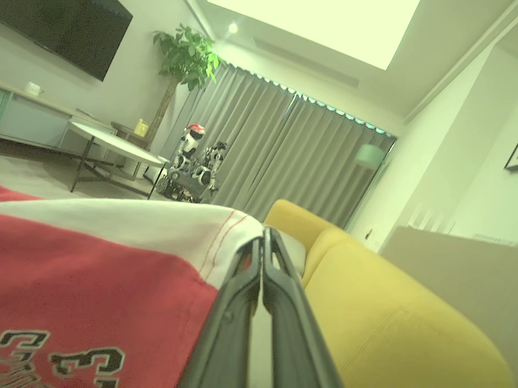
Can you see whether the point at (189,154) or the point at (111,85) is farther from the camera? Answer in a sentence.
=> I think the point at (189,154).
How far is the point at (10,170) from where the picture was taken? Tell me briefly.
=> 5.9 ft from the camera.
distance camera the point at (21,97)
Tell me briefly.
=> About 6.3 ft.
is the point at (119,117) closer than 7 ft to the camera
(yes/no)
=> No.
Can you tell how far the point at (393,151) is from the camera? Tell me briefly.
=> Somewhere near 10.7 ft.
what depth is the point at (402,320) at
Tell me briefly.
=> 1.5 ft, roughly.
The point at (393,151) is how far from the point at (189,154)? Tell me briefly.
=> roughly 8.8 ft
